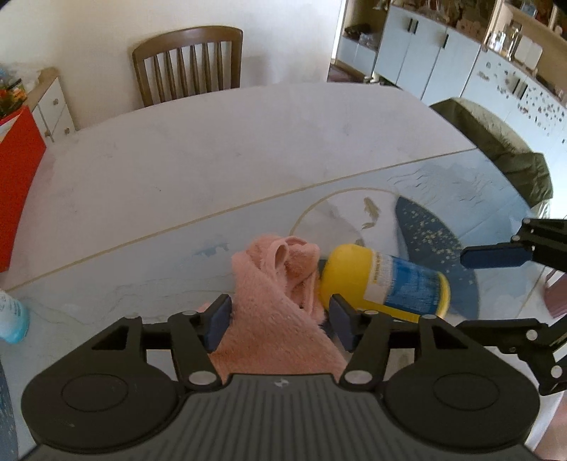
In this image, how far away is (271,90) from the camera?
1.557 feet

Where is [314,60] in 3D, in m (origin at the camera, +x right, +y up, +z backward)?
(0.171, 0.912, -1.137)

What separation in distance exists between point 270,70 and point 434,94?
151.6 cm

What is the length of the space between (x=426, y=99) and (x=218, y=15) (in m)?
1.836

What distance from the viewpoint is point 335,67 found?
8.170ft

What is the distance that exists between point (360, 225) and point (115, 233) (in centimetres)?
28.1

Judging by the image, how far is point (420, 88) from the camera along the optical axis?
1.793 meters

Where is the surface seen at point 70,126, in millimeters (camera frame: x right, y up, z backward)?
(-847, 448, -738)

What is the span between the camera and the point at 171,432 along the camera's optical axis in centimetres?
3.9

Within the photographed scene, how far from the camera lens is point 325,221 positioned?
293 mm

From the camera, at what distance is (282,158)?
350 millimetres

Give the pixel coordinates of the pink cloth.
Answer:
(280, 298)

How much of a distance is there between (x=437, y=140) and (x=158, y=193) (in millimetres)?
511

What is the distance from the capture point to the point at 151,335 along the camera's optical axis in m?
0.086

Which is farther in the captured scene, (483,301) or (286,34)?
(286,34)

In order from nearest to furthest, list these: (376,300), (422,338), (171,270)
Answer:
(422,338) → (376,300) → (171,270)

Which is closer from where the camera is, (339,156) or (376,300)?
(376,300)

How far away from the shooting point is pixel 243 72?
3.410 ft
